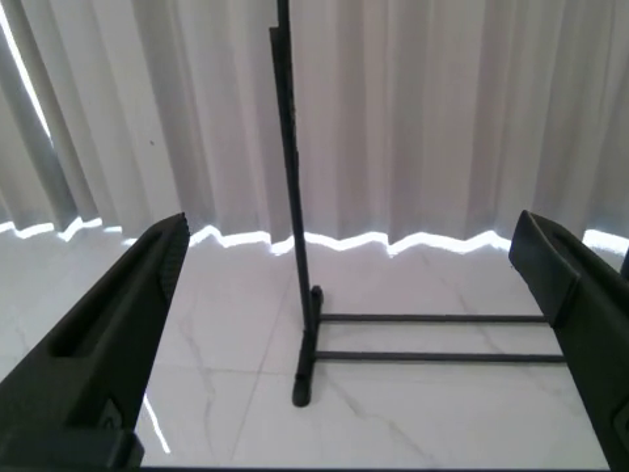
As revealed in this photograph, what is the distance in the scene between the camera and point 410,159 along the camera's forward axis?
1.38m

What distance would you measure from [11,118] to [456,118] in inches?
58.82

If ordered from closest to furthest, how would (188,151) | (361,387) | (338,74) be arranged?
1. (361,387)
2. (338,74)
3. (188,151)

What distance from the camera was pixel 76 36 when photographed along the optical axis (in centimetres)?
129.1

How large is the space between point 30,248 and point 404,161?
4.501ft

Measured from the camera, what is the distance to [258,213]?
1.54 meters

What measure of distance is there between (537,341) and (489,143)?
0.61m

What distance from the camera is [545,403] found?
90.6 centimetres

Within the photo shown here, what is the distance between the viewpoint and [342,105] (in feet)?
4.29

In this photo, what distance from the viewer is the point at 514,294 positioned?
1216 millimetres

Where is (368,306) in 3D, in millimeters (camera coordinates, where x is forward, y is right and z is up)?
(1214, 155, -199)

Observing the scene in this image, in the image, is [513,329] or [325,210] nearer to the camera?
[513,329]

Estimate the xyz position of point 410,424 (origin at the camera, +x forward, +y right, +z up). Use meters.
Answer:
(0.883, 0.200, -0.391)

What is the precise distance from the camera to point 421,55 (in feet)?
3.99

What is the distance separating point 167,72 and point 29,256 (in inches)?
32.33

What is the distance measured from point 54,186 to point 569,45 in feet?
5.86

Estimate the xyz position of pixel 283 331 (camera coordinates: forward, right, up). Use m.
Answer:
(1.144, -0.082, -0.254)

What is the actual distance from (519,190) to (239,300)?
951 mm

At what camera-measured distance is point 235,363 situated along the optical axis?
1052 millimetres

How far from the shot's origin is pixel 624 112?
48.16 inches

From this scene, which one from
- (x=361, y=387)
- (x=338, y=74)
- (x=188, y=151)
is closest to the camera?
(x=361, y=387)

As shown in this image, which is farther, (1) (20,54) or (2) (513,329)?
(1) (20,54)
